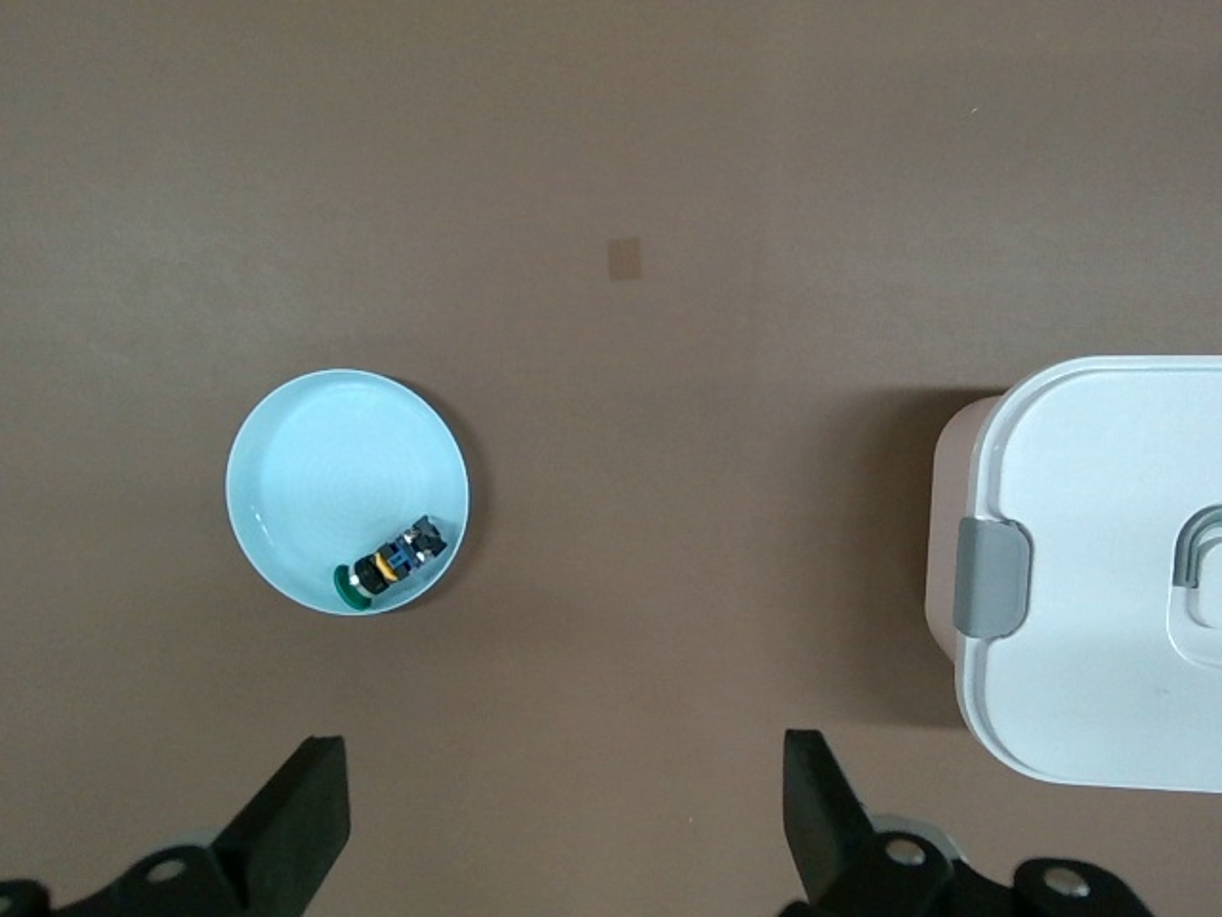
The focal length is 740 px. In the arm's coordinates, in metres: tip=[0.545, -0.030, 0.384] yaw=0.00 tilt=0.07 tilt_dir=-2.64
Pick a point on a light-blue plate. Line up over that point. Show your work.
Light-blue plate: at (340, 457)
Spot straight below the gripper: (634, 487)
Error right in the picture ≈ -0.222 m
Error up in the picture ≈ 0.025 m
Picture right, in the arm's axes = (cos(yaw), sin(yaw)) = (cos(0.00), sin(0.00)) = (1.000, 0.000)
Picture up, in the arm's axes = (-sin(yaw), cos(yaw)) = (0.000, 1.000)
Move = error right × picture right + error up × picture up = -0.222 × (1.000, 0.000) + 0.025 × (0.000, 1.000) = (-0.222, 0.025) m
Target = tip + move = (0.545, -0.030) + (-0.222, 0.025) = (0.323, -0.005) m
Distance to move = √((-0.222)² + 0.025²) = 0.223 m
Lined up to begin with (within 0.02 m)? 0.223 ≥ 0.02, so no
